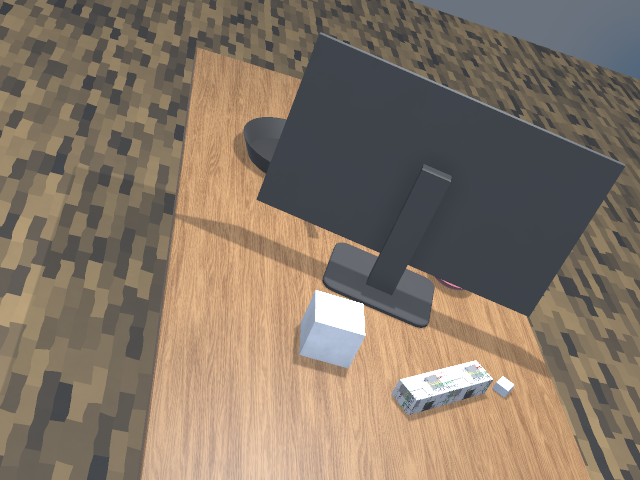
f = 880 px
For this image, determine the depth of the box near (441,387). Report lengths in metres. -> 1.48 metres.
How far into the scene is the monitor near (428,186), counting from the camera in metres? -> 1.57 metres.
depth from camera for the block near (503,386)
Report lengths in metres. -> 1.57 metres.
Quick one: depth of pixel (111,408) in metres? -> 2.21 metres.
